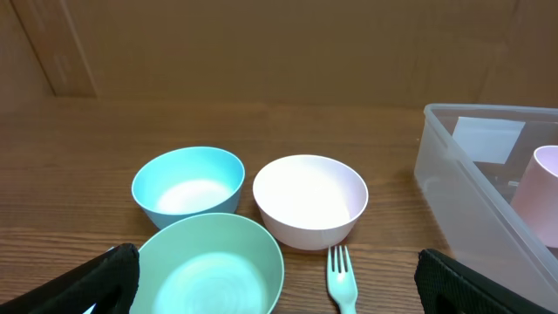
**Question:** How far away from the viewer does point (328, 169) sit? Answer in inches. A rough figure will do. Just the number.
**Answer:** 13

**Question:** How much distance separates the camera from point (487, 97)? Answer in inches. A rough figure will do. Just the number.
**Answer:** 22

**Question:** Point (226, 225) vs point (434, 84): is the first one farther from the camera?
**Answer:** nope

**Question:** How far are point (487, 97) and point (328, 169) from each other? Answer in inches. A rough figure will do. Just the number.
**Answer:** 18

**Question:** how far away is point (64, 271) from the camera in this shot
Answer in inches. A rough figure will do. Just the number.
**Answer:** 10

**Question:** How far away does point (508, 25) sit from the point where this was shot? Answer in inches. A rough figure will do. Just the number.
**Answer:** 20

